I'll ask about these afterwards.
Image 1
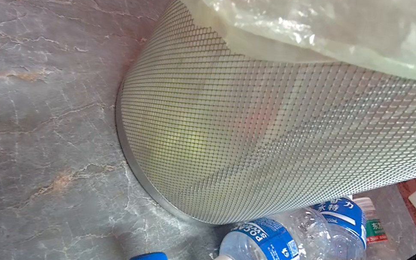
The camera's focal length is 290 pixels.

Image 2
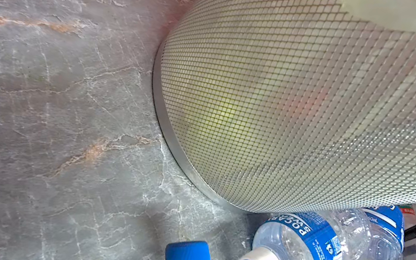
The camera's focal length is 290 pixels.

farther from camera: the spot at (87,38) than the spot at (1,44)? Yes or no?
yes
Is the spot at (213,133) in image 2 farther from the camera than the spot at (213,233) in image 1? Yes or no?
no
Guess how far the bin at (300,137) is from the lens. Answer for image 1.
0.178 m
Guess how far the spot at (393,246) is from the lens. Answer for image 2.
0.351 m
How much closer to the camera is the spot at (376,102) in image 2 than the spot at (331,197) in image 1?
0.079 m
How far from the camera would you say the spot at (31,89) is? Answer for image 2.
0.193 m
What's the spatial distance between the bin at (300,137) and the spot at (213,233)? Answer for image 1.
0.176 m
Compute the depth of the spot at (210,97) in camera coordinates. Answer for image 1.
0.202 m
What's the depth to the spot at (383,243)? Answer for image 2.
0.345 m
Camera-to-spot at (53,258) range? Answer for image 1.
0.207 m
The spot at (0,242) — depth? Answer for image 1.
0.189 m
